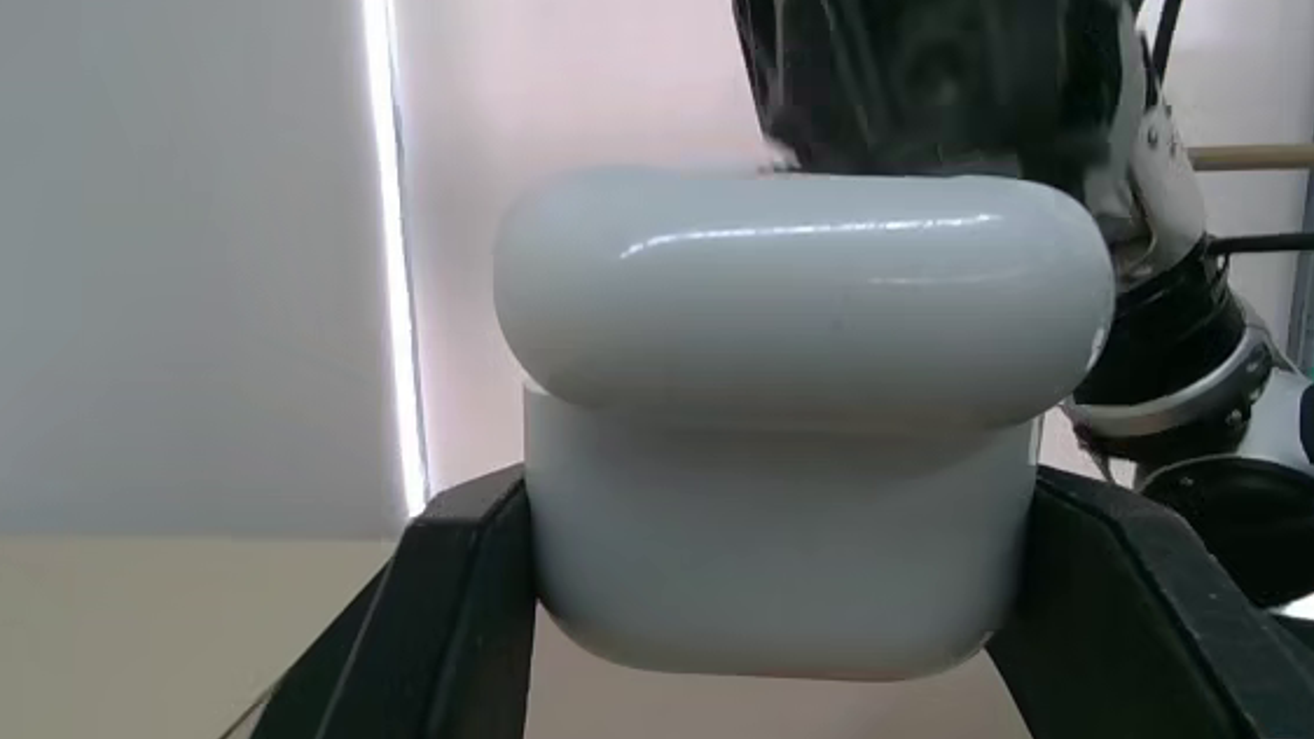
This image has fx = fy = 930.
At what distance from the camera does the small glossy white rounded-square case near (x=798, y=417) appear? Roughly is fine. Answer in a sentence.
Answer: The small glossy white rounded-square case near (x=798, y=417) appears at a camera distance of 8 cm.
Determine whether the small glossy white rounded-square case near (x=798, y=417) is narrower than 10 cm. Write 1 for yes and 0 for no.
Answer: 1
